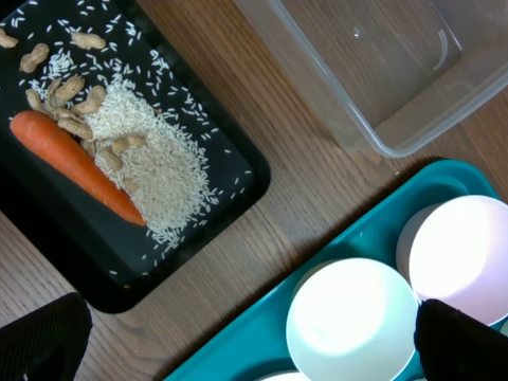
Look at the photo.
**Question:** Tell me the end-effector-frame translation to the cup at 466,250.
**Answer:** Right: 20.7 centimeters / down: 12.6 centimeters / forward: 20.3 centimeters

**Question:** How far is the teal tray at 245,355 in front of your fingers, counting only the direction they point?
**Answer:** ~15.6 centimeters

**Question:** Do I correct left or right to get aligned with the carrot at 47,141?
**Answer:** Left

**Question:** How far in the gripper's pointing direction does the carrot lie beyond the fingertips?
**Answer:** ~19.7 centimeters

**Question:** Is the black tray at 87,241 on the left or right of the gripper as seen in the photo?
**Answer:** Left

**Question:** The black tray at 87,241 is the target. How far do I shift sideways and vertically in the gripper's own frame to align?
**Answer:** Left: 15.1 centimeters / down: 10.5 centimeters

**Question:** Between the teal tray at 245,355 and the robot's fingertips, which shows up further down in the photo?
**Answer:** The teal tray at 245,355

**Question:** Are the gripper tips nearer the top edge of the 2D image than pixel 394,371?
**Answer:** Yes

